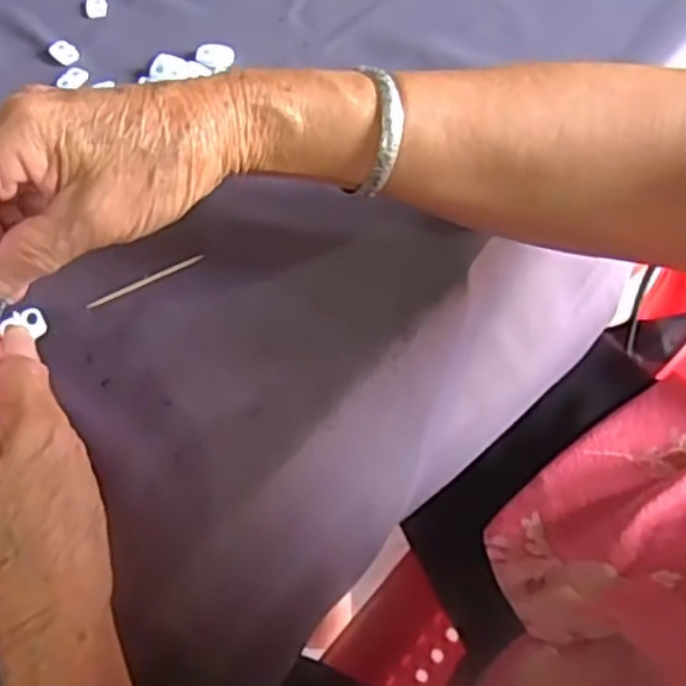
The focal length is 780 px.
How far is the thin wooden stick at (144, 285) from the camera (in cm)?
38.0
